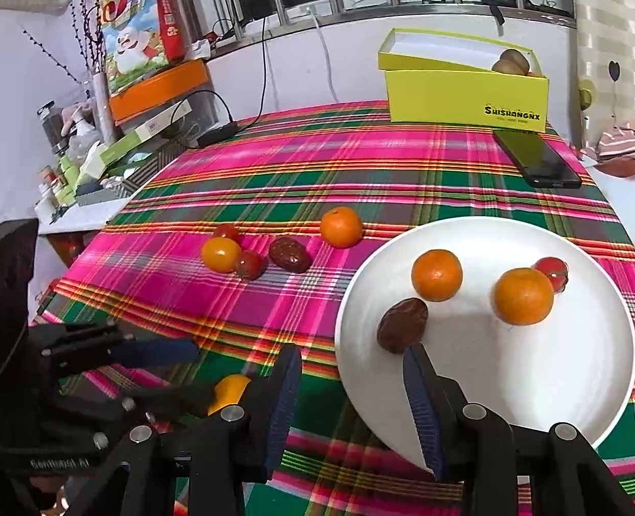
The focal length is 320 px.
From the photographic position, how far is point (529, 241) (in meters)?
0.201

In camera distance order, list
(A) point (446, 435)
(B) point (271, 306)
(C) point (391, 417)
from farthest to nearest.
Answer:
(B) point (271, 306) > (C) point (391, 417) > (A) point (446, 435)

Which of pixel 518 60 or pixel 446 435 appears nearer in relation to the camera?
pixel 446 435

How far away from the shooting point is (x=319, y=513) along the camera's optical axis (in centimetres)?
12.4

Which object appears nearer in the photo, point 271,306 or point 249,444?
point 249,444

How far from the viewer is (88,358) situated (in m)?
0.154

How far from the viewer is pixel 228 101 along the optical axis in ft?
2.674

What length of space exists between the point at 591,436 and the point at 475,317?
110 mm

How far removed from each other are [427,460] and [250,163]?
48.8cm

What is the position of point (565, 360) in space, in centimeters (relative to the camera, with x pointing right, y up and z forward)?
(15.0, -6.2, 14.0)

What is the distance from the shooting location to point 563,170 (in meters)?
0.279

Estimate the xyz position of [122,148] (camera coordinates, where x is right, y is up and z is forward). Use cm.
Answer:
(-46.3, 25.8, 60.6)

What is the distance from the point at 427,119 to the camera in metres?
0.471

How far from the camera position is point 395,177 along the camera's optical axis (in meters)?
0.351

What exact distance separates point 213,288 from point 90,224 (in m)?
0.507

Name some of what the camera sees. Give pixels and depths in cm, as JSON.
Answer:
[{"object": "brown date", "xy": [402, 324], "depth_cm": 17.5}, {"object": "small red fruit", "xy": [551, 271], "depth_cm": 17.1}, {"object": "plaid cloth", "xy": [300, 169], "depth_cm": 42.3}, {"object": "white plate", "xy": [582, 390], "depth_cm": 12.2}, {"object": "black phone", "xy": [536, 157], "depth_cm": 31.1}, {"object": "yellow-orange tomato", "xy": [221, 254], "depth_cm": 27.4}]

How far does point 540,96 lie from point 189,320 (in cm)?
55.2

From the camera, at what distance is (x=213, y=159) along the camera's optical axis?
56.2 cm
